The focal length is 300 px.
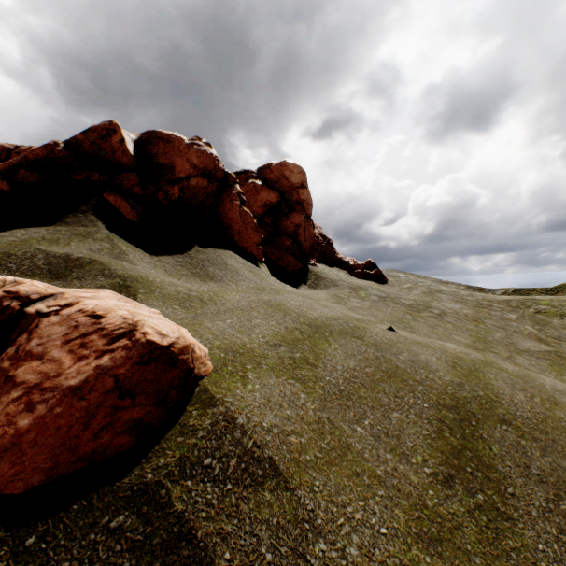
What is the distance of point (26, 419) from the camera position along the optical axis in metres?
3.19

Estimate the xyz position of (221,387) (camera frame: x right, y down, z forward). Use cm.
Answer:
(-86, 146, 421)

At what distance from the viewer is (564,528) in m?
4.57

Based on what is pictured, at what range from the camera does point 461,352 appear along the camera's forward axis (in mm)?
9523

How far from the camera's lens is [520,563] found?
3.87 m

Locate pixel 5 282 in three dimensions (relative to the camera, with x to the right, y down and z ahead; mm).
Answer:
(-5131, -10, 5417)

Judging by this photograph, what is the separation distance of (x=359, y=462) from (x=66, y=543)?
338 cm

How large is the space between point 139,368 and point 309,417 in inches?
100

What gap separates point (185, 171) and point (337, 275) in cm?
1264

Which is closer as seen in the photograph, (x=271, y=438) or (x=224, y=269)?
(x=271, y=438)

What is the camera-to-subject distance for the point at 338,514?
336 cm

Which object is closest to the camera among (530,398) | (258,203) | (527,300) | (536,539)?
(536,539)

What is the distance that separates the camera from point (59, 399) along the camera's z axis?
11.0 feet

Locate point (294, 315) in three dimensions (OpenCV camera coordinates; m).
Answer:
(0.31, 0.86, 8.02)

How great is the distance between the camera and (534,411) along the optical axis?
685 centimetres

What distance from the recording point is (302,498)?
3.29m

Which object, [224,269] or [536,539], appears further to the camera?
[224,269]

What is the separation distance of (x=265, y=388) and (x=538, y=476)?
195 inches

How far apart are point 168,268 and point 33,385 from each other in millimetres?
6060

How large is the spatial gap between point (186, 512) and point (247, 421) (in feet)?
3.67

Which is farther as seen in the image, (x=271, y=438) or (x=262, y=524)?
(x=271, y=438)

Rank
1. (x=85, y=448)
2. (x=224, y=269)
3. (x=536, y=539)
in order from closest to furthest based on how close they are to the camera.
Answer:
(x=85, y=448)
(x=536, y=539)
(x=224, y=269)

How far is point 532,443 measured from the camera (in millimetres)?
5921
